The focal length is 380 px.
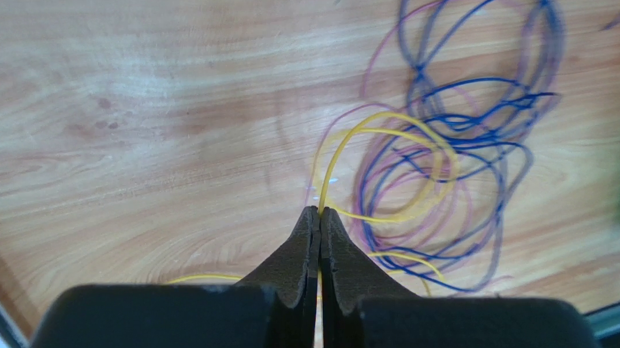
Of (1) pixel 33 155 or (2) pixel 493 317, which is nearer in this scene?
(2) pixel 493 317

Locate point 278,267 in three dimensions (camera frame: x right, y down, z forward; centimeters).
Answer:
(-0.7, 2.2, 8.7)

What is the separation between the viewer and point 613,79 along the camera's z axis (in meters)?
0.247

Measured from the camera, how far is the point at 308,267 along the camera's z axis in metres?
0.087

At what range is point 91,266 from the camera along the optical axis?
0.215m

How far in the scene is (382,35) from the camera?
0.198 meters

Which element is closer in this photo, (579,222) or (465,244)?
(465,244)

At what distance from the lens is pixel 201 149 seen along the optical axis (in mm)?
201

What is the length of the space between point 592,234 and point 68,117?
1.280 feet

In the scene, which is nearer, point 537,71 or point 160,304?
point 160,304

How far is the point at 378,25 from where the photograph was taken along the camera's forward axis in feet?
0.640

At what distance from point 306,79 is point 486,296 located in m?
0.249

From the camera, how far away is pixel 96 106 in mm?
180

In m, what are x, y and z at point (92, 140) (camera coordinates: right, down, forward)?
(-0.106, -0.017, 0.186)

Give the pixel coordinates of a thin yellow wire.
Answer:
(382, 218)

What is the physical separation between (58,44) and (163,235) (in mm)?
109

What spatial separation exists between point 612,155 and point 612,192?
0.038m

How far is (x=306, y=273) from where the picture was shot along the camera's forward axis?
0.083 metres
